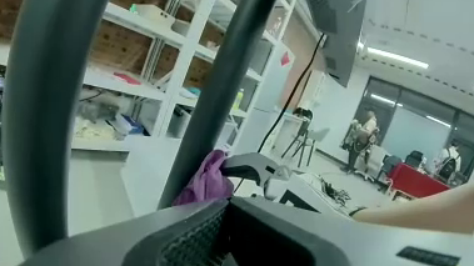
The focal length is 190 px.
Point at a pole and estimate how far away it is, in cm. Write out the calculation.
Location: (250, 18)
Edge pixels: (213, 65), (242, 77)
Span in pixels = √((242 − 213)² + (77 − 65)²) = 31 px
Real span ≈ 4.2 cm
Depth = focal length × real span ÷ span in pixels = 190 × 4.2 ÷ 31 = 25.7 cm
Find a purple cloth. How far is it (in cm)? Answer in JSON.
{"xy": [209, 184], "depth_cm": 23.4}
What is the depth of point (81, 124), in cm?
111.0
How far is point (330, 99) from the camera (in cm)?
460.9
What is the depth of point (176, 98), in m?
1.385
